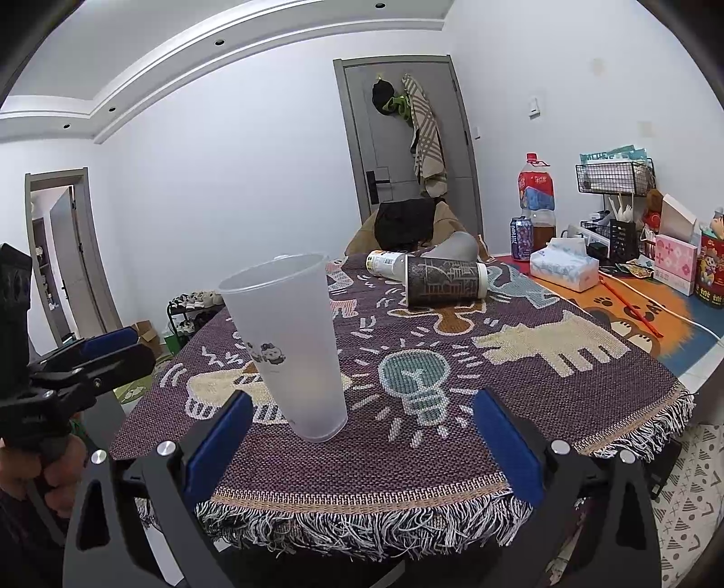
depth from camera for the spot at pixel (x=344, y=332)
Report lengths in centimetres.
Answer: 42.9 centimetres, roughly.
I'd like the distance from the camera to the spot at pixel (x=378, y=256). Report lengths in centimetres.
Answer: I'd say 65.0 centimetres.
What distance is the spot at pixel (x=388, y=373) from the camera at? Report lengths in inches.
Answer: Its depth is about 12.2 inches.
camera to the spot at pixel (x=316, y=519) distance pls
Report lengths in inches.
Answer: That's 6.0 inches.
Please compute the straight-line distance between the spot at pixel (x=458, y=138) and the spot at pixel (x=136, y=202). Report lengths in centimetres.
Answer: roughly 272.2 centimetres
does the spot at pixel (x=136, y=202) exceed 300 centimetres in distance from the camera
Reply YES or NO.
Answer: NO
